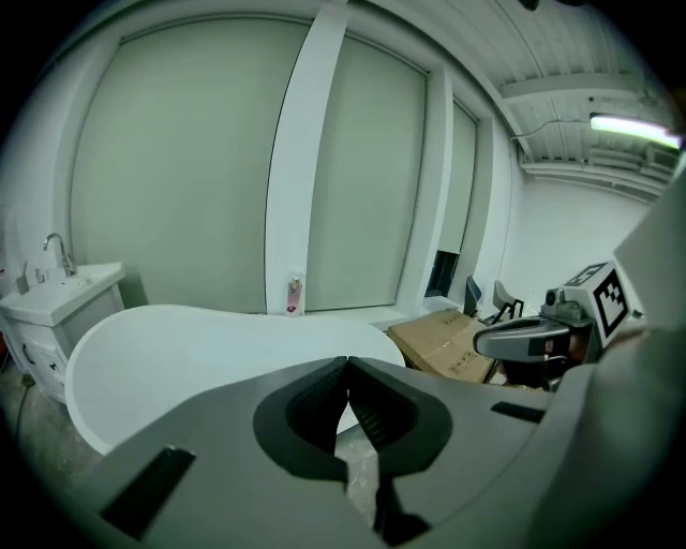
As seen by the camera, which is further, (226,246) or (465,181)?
(465,181)

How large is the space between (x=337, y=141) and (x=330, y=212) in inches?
17.33

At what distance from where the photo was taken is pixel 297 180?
25.93 inches

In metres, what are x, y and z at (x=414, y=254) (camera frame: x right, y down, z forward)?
(0.529, -0.162, 1.188)

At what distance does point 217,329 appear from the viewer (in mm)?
656

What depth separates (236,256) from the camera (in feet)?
2.59

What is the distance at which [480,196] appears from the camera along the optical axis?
131.6 cm

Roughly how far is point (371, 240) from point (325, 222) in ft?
1.14

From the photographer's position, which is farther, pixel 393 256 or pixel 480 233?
pixel 480 233

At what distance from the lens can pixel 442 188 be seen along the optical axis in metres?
0.94

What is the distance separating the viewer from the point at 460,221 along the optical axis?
1444mm

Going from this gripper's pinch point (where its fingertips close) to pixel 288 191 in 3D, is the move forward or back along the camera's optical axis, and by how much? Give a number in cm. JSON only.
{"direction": "forward", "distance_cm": 55.0}

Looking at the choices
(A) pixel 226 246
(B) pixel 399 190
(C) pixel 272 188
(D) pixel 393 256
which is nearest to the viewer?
(C) pixel 272 188

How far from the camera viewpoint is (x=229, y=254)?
0.77m

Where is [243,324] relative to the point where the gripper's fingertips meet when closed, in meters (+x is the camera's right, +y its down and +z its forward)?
(-0.516, 0.190, 0.607)

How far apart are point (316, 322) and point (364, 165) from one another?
992mm

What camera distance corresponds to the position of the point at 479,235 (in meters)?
1.39

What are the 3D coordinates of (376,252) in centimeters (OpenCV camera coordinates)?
(22.5, -16.7, 114.3)

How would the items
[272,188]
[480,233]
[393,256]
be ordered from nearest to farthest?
[272,188] < [393,256] < [480,233]

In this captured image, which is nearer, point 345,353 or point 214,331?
point 214,331

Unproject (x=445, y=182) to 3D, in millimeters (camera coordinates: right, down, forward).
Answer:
(700, -653, 942)

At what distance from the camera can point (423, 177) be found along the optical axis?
40.79 inches

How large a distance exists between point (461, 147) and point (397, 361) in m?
1.95

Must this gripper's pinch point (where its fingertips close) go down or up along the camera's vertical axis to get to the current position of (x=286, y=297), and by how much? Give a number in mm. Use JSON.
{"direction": "down", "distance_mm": 61}

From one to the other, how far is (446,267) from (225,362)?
7.260ft

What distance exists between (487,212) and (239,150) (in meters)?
2.10

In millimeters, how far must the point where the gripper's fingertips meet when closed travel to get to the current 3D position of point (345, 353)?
868
